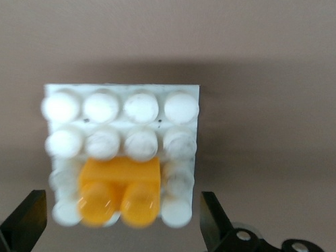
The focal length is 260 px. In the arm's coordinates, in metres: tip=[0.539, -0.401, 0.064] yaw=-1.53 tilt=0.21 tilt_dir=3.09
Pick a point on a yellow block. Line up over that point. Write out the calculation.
Yellow block: at (120, 193)
Where the gripper would land: (127, 176)
Offset right in the picture ≈ -0.004 m
Offset up in the picture ≈ -0.011 m
Picture right, in the arm's axes = (cos(yaw), sin(yaw)) = (cos(-1.53), sin(-1.53)) = (0.041, -0.999)
Picture up, in the arm's axes = (-sin(yaw), cos(yaw)) = (0.999, 0.041)
Move = offset right × picture right + offset up × picture up = -0.004 × (0.041, -0.999) + (-0.011) × (0.999, 0.041) = (-0.011, 0.004) m
Goal = tip + move = (0.539, -0.401) + (-0.011, 0.004) = (0.528, -0.397) m
Length of the move = √((-0.011)² + 0.004²) = 0.012 m
Lined up before moving (within 0.02 m)? 0.012 < 0.02, so yes
